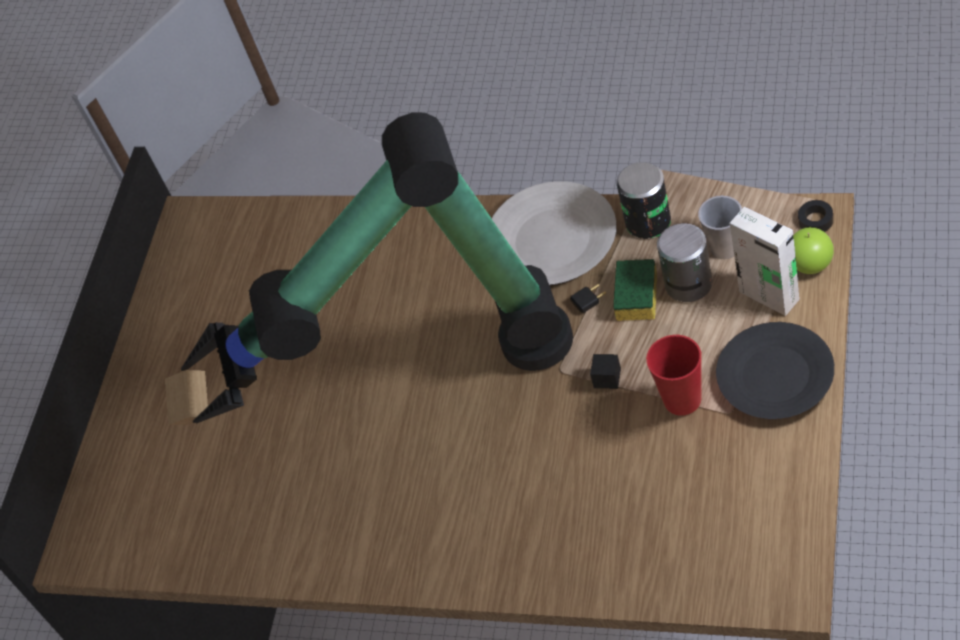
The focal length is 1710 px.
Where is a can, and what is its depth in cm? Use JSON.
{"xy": [643, 200], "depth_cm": 265.0}
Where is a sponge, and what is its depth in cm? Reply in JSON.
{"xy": [635, 290], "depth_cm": 263.1}
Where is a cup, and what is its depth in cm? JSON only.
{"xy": [677, 372], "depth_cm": 253.0}
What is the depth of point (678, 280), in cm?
259.5
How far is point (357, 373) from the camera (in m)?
2.70
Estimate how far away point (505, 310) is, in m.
2.54
